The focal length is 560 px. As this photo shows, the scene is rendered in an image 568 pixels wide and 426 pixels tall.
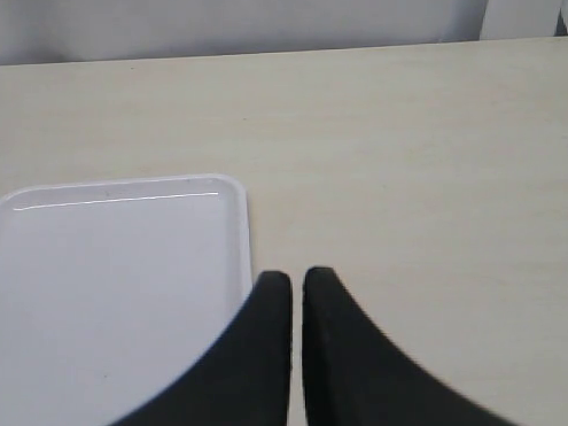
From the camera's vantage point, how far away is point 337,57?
0.68m

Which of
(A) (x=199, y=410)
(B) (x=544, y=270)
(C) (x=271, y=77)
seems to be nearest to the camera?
(A) (x=199, y=410)

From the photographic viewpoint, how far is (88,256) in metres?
0.40

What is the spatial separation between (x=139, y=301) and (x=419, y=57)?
1.525 feet

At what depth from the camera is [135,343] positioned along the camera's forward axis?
0.34m

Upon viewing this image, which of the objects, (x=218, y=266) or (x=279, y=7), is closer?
(x=218, y=266)

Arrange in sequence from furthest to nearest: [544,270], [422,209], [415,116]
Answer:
[415,116] → [422,209] → [544,270]

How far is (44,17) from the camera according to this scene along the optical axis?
2.205 feet

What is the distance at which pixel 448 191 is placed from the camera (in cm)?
45.5

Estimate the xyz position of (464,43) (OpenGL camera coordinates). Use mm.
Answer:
(225, 213, -703)

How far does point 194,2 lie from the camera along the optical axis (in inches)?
26.51

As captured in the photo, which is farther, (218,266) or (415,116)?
(415,116)

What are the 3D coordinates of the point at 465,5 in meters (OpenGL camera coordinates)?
(0.224, 0.257, -0.692)

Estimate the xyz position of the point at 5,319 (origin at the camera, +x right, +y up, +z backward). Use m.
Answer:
(-0.174, -0.066, -0.358)

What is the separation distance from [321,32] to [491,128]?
274 millimetres

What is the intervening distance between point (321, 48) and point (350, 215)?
1.178 ft

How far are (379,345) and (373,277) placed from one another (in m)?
0.30

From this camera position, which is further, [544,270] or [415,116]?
[415,116]

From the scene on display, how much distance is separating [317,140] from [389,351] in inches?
17.68

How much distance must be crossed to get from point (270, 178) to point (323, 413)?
15.55 inches

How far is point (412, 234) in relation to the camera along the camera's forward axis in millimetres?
413

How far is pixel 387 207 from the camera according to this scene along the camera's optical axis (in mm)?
439

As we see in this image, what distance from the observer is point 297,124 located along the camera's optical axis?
1.807 feet
